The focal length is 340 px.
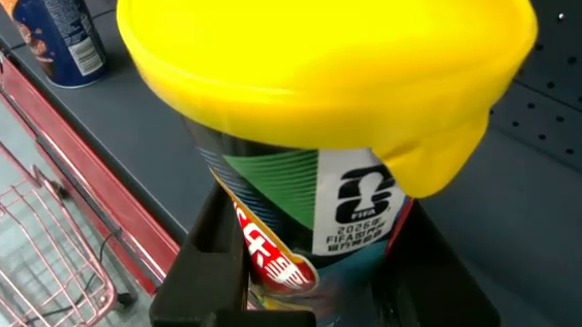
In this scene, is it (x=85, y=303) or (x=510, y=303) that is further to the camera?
(x=85, y=303)

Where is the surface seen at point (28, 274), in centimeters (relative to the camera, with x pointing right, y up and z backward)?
(-90.2, -38.4, -113.0)

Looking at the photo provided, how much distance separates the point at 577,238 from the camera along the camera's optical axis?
27.5 cm

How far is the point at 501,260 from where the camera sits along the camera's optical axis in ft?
0.844

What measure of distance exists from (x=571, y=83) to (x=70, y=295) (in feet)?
4.507

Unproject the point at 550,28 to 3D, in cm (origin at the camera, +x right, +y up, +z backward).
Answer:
(20.7, 10.8, -28.1)

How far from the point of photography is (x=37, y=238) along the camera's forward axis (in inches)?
46.65

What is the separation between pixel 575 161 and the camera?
0.316 m

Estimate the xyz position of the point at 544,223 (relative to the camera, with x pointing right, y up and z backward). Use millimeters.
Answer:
(202, -48, -281)

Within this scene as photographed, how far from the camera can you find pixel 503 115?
1.106ft

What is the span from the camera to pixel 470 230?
0.270 metres

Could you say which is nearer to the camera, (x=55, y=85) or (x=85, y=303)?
(x=55, y=85)

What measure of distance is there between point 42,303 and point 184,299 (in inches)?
53.66

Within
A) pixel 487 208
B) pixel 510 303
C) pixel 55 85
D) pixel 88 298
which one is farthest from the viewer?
pixel 88 298

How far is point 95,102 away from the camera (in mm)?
326

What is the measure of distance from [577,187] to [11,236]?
1546mm

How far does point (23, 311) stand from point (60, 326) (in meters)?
0.140

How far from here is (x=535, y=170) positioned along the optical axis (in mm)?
314

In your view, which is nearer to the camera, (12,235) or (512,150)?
(512,150)

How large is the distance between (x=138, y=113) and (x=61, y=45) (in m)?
0.089

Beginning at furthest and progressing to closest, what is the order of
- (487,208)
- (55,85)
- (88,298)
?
1. (88,298)
2. (55,85)
3. (487,208)

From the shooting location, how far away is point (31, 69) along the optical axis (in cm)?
35.2

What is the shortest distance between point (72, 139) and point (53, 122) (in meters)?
0.040
